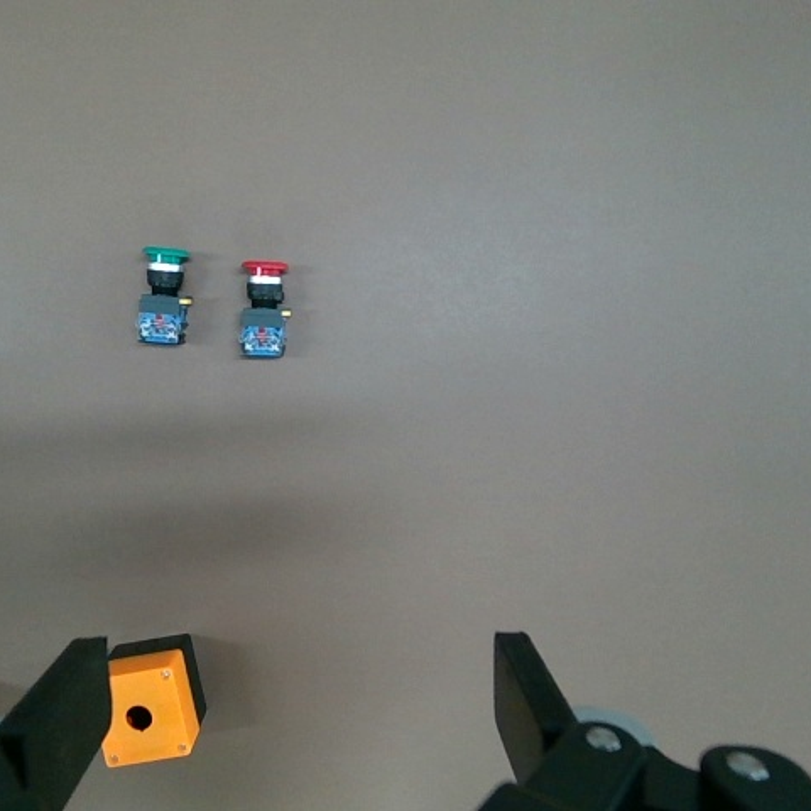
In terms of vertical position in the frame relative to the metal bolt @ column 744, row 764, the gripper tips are further up.
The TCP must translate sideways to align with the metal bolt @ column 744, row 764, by 7 centimeters right.
